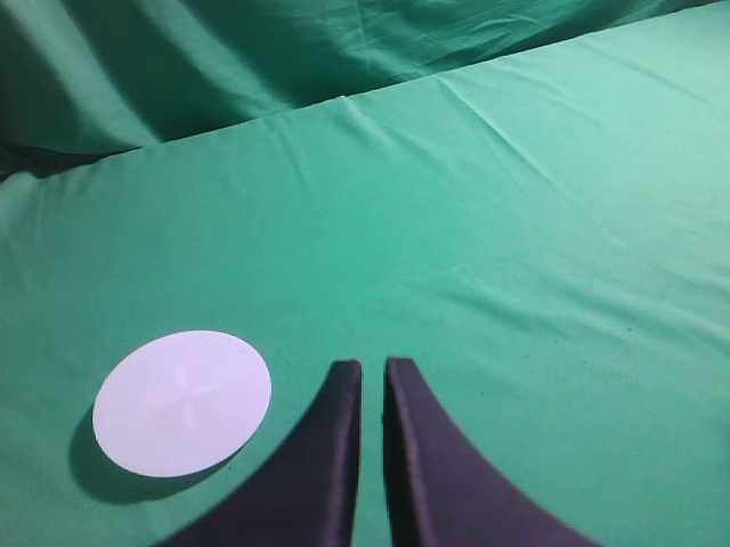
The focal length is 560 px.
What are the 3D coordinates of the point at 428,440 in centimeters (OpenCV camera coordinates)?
(0.9, 2.8, 8.5)

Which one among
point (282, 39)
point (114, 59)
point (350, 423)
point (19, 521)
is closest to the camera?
point (350, 423)

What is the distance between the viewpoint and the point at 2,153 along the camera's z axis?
0.659 m

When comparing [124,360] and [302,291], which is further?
[302,291]

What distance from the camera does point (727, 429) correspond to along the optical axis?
340 millimetres

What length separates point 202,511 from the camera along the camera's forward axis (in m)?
0.339

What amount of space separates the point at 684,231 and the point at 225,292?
1.277ft

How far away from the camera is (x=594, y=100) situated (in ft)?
2.136

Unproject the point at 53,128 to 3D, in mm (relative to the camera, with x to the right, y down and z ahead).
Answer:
(-357, -144, 646)

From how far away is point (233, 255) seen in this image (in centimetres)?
51.6

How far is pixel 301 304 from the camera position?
0.459 metres

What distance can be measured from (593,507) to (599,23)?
71.8 cm

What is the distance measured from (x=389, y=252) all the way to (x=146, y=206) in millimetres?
276

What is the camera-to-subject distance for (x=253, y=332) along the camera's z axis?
442mm

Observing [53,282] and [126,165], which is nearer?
[53,282]

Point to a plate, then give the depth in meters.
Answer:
(181,402), 0.390 meters

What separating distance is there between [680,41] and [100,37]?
2.346ft

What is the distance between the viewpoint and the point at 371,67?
75.8 cm
